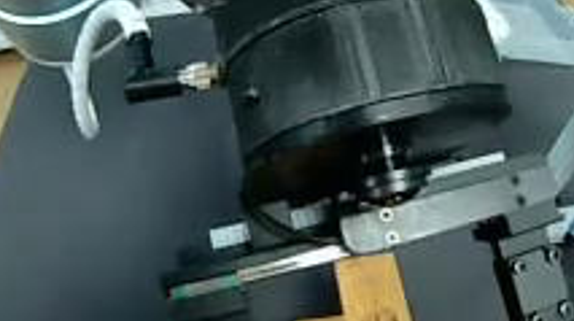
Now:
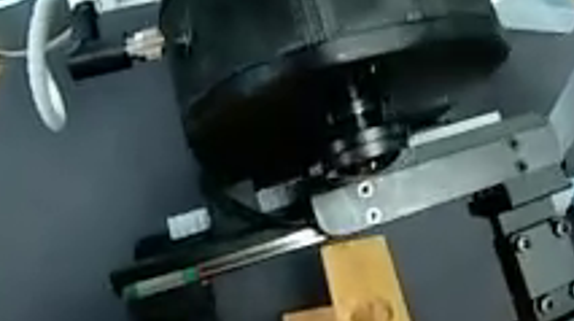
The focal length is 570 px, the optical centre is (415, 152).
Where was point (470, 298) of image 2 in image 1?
[469, 312]
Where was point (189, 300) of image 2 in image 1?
[228, 302]
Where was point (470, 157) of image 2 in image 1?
[477, 191]
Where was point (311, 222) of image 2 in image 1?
[338, 240]
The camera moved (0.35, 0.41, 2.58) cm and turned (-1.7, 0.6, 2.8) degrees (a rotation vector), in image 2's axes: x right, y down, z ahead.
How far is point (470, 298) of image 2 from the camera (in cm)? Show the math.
In image 1: (469, 312)
Lens distortion: small
Without the rotation = (469, 312) rotated by (1.7, -0.6, -2.8) degrees = (470, 291)
Parallax in y = 291 - 298 = -7 px, too small to triangulate
Depth by eye ~ 37.8 cm
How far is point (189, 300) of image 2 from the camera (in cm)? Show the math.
In image 1: (228, 302)
Lens distortion: too large to triangulate
Depth by eye ~ 14.3 cm
